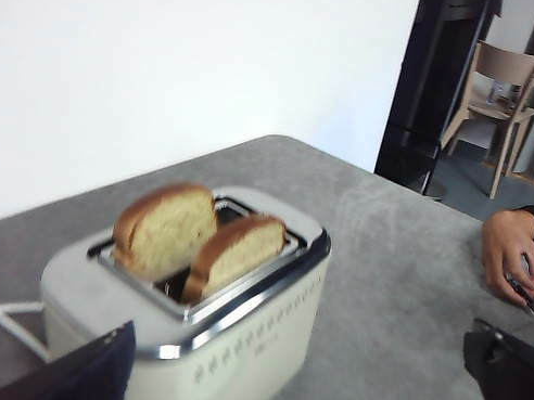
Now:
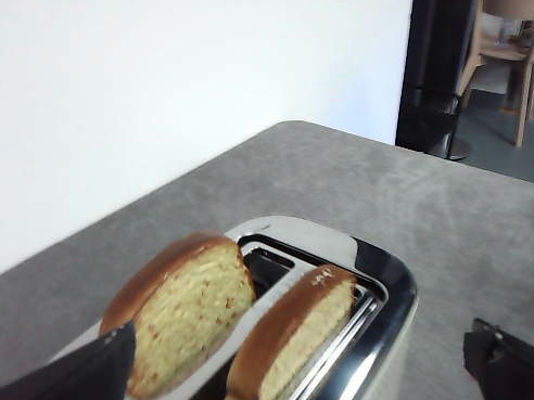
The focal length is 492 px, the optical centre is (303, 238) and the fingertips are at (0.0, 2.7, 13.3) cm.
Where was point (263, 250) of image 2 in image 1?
[230, 209]
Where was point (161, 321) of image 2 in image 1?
[154, 229]
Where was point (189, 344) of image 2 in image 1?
[169, 253]
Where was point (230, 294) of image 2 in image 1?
[202, 227]
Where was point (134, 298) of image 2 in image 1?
[140, 209]
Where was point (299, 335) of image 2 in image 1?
[241, 246]
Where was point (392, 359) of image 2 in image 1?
[304, 288]
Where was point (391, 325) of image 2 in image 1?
[306, 263]
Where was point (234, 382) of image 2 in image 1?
[195, 266]
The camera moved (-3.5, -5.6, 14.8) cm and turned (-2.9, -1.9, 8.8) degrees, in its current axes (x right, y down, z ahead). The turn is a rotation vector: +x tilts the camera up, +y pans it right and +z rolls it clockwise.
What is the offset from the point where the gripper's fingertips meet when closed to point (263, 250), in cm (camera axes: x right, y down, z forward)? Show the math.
Same point in image 1: (230, 209)
Lens distortion: small
Without the rotation = (230, 209) rotated by (2.9, 1.9, -8.8) degrees = (241, 194)
Shift in y = 194 - 250 = -56 px
Pixels from centre = 194 - 238 = -44 px
Depth = (focal length * move down - pixels from centre * move ahead) / shift = (492 * (-5.6) - (-44) * 14.8) / (-56) = (-2755.2 - (-651.2)) / (-56) = -2104 / (-56) = 37.6 cm
Right of the camera = (x - centre x) * depth / focal length = (263 - 303) * 37.6 / 492 = -3.1 cm
Down from the camera = (y - centre y) * depth / focal length = (250 - 238) * 37.6 / 492 = 0.9 cm
Offset = (right, down, depth) - fingertips = (-3.1, 0.9, 37.6) - (0.0, 2.7, 13.3) = (-3.1, -1.8, 24.3) cm
Between the fingers? no
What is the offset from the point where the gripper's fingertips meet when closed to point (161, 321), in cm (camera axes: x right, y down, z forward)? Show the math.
Same point in image 1: (154, 229)
Lens distortion: small
Without the rotation = (154, 229) rotated by (2.9, 1.9, -8.8) degrees = (170, 226)
Shift in y = 226 - 321 = -95 px
Pixels from centre = 226 - 238 = -12 px
Depth = (focal length * move down - pixels from centre * move ahead) / shift = (492 * (-5.6) - (-12) * 14.8) / (-95) = (-2755.2 - (-177.6)) / (-95) = -2577.6 / (-95) = 27.1 cm
Right of the camera = (x - centre x) * depth / focal length = (161 - 303) * 27.1 / 492 = -7.8 cm
Down from the camera = (y - centre y) * depth / focal length = (321 - 238) * 27.1 / 492 = 4.6 cm
Offset = (right, down, depth) - fingertips = (-7.8, 4.6, 27.1) - (0.0, 2.7, 13.3) = (-7.8, 1.9, 13.8) cm
Between the fingers? no
